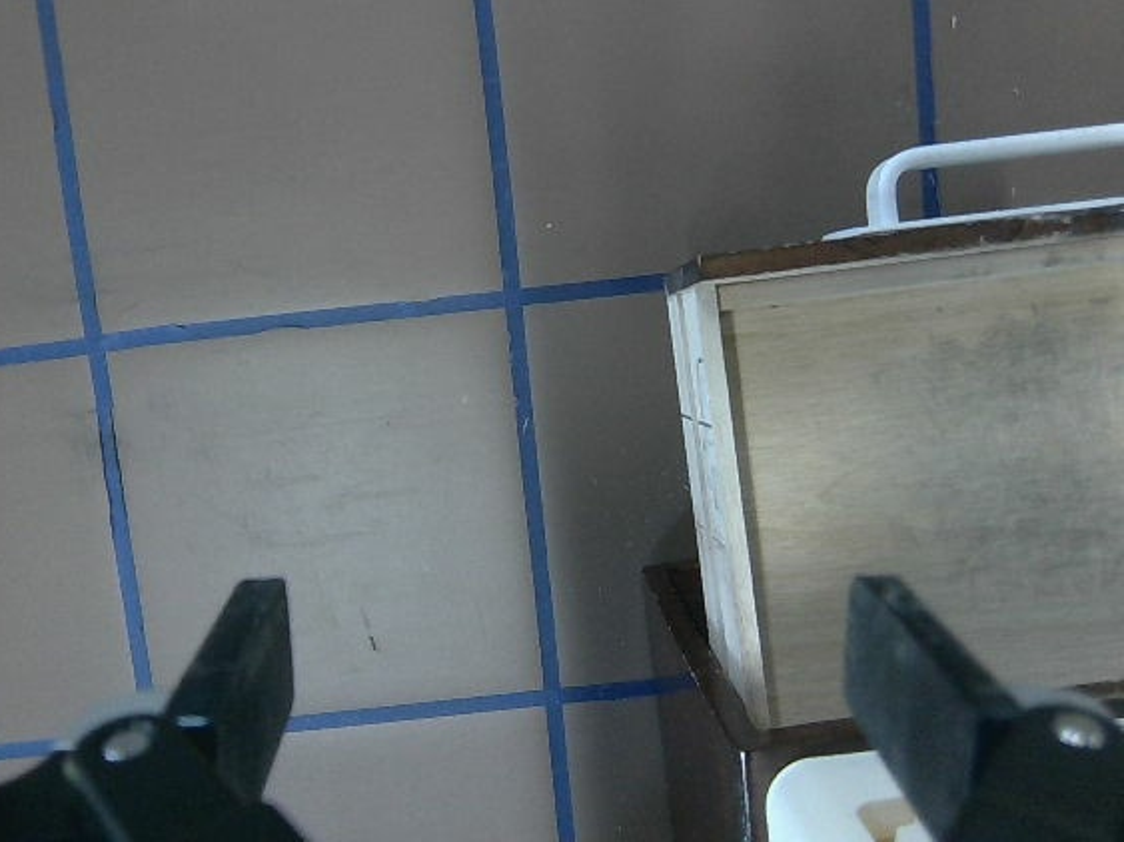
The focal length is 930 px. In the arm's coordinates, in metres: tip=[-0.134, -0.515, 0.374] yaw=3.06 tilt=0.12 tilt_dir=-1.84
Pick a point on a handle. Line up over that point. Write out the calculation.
Handle: at (953, 152)
Spot straight below the gripper: (522, 373)
Gap right in the image ≈ 0.170 m
Gap up in the image ≈ 0.101 m
Image right, in the arm's axes = (cos(yaw), sin(yaw)) = (cos(3.06), sin(3.06)) = (-0.997, 0.082)
Image up, in the arm's axes = (-sin(yaw), cos(yaw)) = (-0.082, -0.997)
Move = gap right × image right + gap up × image up = 0.170 × (-0.997, 0.082) + 0.101 × (-0.082, -0.997) = (-0.178, -0.087) m
New position = tip + move = (-0.134, -0.515) + (-0.178, -0.087) = (-0.312, -0.602) m
Distance to move = √((-0.178)² + (-0.087)²) = 0.198 m
Lined up before moving (within 0.02 m)? 0.198 ≥ 0.02, so no
